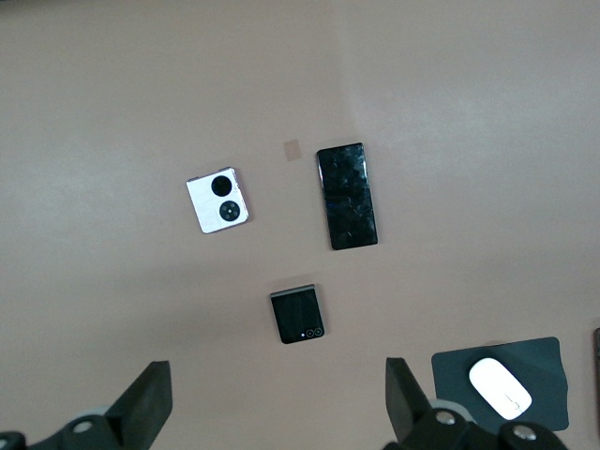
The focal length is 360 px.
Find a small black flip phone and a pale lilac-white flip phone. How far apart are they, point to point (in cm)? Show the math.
Small black flip phone: pixel (298, 314), depth ~ 57.1 cm
Pale lilac-white flip phone: pixel (217, 200), depth ~ 56.0 cm
Offset in the image plane ~ 21.8 cm
Depth offset = 57.1 - 56.0 = 1.1 cm
Total distance = sqrt(offset in the image plane**2 + depth offset**2) = sqrt(21.8**2 + 1.1**2) = 21.8 cm
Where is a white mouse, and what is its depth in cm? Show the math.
Location: (499, 389)
Edge pixels: (475, 363), (523, 412)
Apparent size = sqrt((523 - 475)**2 + (412 - 363)**2) = 69 px
True size ~ 10.5 cm
Distance from the camera = focal length * true size / apparent size = 360 * 10.5 / 69 = 54.8 cm
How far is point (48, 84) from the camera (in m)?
0.56
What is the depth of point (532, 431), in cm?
9.4
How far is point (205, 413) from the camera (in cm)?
60.7
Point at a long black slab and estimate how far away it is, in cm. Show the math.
Location: (349, 194)
Edge pixels: (339, 147), (355, 247)
Apparent size = sqrt((355 - 339)**2 + (247 - 147)**2) = 101 px
True size ~ 15.6 cm
Distance from the camera = focal length * true size / apparent size = 360 * 15.6 / 101 = 55.6 cm
